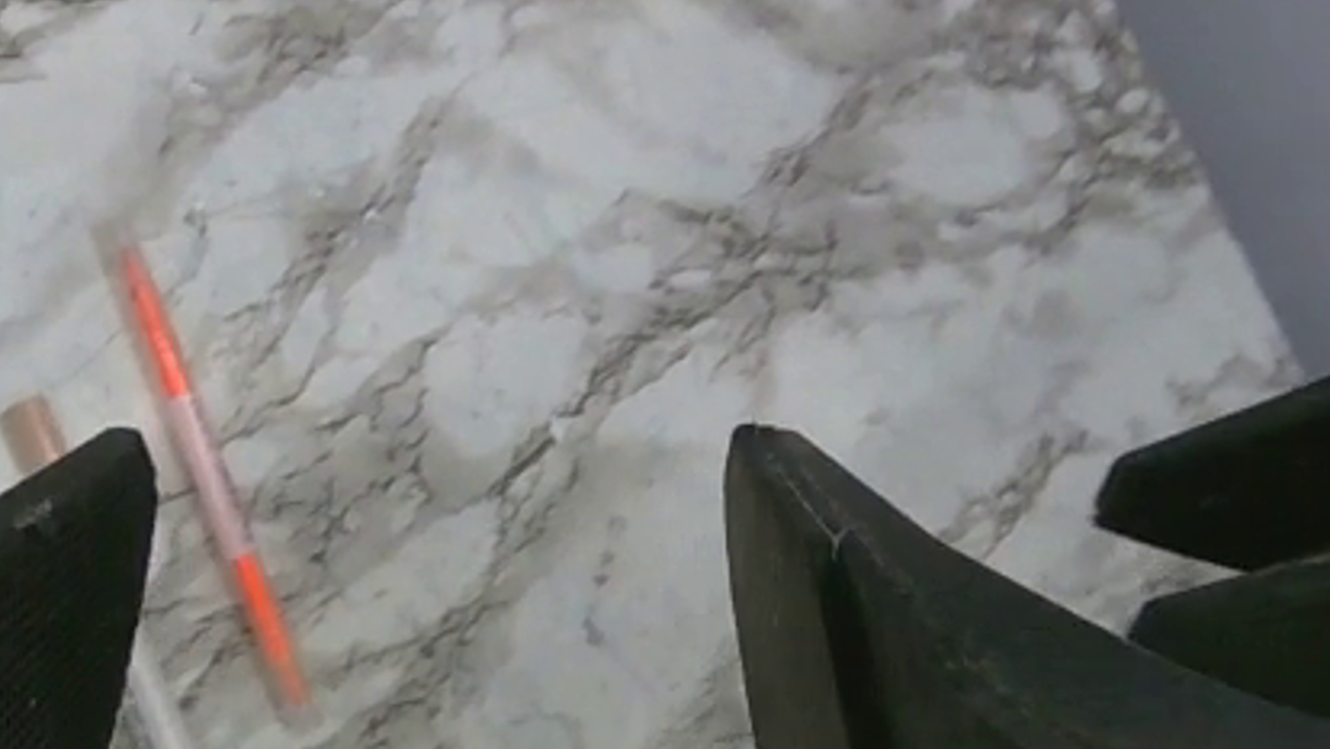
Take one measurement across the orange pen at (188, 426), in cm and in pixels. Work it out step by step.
Actual span ~ 14.2 cm
Endpoints: (120, 250), (300, 711)
Span in pixels = sqrt((300 - 120)**2 + (711 - 250)**2) = 495 px
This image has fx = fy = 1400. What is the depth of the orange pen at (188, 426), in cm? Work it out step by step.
Depth = focal length * actual span / span in pixels = 1400 * 14.2 / 495 = 40.2 cm
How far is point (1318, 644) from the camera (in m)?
0.20
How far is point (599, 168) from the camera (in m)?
0.49
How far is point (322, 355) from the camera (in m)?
0.43
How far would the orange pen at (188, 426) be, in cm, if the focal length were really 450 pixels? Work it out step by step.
Depth = focal length * actual span / span in pixels = 450 * 14.2 / 495 = 12.9 cm
